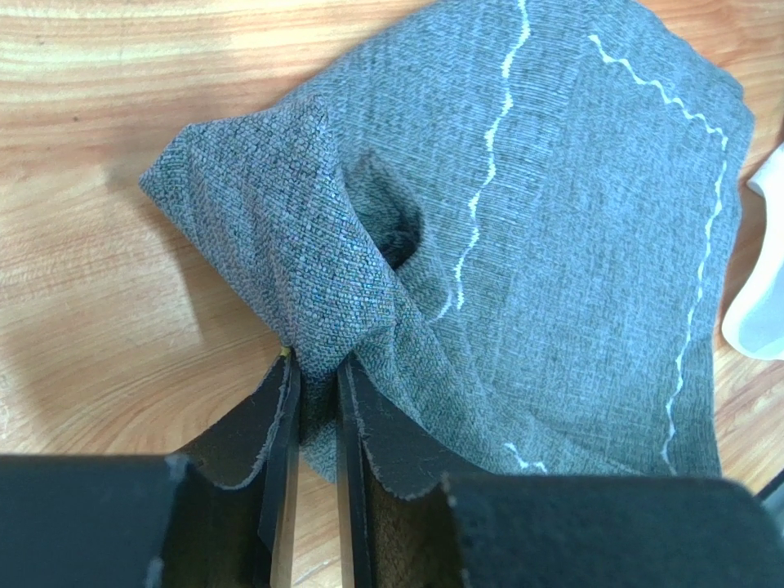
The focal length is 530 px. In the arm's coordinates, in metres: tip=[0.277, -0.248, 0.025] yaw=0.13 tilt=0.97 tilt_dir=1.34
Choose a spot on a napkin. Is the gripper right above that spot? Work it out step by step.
Napkin: pixel (553, 244)
Where the gripper would land: (294, 360)
Error right in the image ≈ 0.114 m
Error up in the image ≈ 0.043 m
Image right, in the arm's axes = (cos(yaw), sin(yaw)) = (cos(0.13), sin(0.13)) = (0.992, 0.130)
Image up, in the arm's axes = (-sin(yaw), cos(yaw)) = (-0.130, 0.992)
Move = error right × image right + error up × image up = 0.114 × (0.992, 0.130) + 0.043 × (-0.130, 0.992) = (0.107, 0.057) m
Goal = tip + move = (0.277, -0.248) + (0.107, 0.057) = (0.384, -0.191) m
Distance to move = √(0.107² + 0.057²) = 0.121 m
Lined up (within 0.02 m)? 0.121 ≥ 0.02, so no
